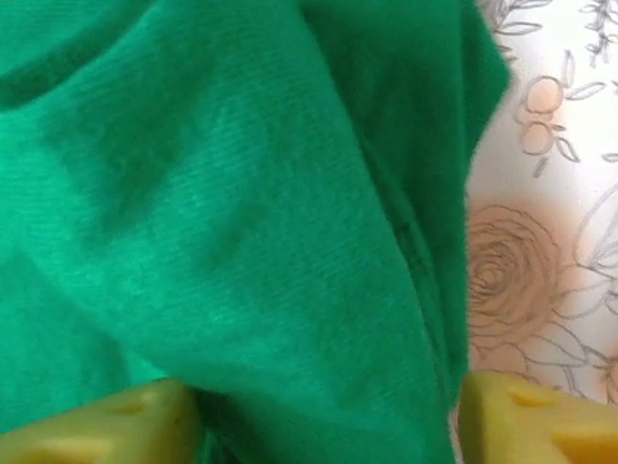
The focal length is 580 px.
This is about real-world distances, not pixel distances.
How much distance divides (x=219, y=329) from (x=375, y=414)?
2.9cm

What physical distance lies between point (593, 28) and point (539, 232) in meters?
0.051

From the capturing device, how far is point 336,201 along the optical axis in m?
0.077

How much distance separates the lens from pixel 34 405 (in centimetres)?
14.0

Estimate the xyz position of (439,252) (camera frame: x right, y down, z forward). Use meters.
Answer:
(0.030, 0.005, 0.133)

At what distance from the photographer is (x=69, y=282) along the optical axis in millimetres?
68

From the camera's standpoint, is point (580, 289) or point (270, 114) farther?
point (580, 289)

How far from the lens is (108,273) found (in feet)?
0.220

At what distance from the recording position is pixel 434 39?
0.117 meters

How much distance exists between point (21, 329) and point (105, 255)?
84 mm

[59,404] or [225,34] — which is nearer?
[225,34]

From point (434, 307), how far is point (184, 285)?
3.01 inches

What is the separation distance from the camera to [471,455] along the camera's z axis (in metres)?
0.091

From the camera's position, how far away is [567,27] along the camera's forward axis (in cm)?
12.9

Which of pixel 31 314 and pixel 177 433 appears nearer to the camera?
pixel 177 433

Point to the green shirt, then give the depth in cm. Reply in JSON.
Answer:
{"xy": [214, 198], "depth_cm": 6.8}

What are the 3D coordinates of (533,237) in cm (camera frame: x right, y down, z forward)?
(5.8, 0.1, 14.7)

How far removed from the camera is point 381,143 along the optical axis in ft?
0.401
